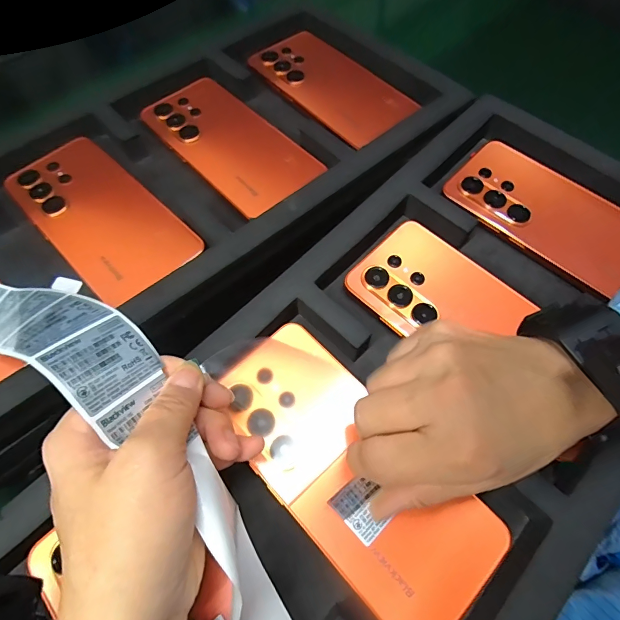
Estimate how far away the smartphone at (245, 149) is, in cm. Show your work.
Edge pixels: (176, 91), (290, 195)
Real size across the view ~ 12.7 cm
Size in pixels = sqrt((290 - 176)**2 + (195 - 91)**2) = 154 px
Focal length ~ 380 px
Depth = focal length * real size / size in pixels = 380 * 12.7 / 154 = 31.3 cm
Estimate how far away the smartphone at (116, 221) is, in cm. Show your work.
Edge pixels: (50, 152), (160, 279)
Real size across the view ~ 12.3 cm
Size in pixels = sqrt((160 - 50)**2 + (279 - 152)**2) = 168 px
Depth = focal length * real size / size in pixels = 380 * 12.3 / 168 = 27.8 cm
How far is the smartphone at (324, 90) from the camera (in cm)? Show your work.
Edge pixels: (273, 44), (390, 128)
Real size across the view ~ 13.1 cm
Size in pixels = sqrt((390 - 273)**2 + (128 - 44)**2) = 144 px
Depth = focal length * real size / size in pixels = 380 * 13.1 / 144 = 34.6 cm
